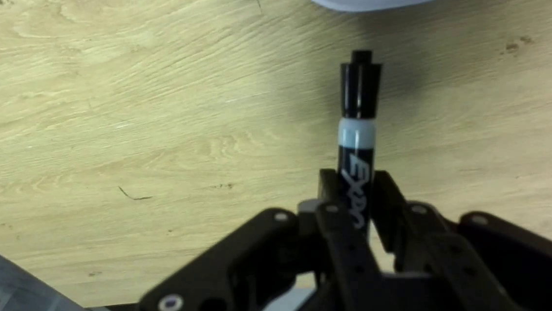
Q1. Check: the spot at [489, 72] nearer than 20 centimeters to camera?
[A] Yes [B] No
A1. [B] No

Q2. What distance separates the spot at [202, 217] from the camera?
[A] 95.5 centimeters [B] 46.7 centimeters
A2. [B] 46.7 centimeters

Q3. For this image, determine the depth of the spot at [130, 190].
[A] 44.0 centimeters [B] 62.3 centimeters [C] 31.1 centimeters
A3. [A] 44.0 centimeters

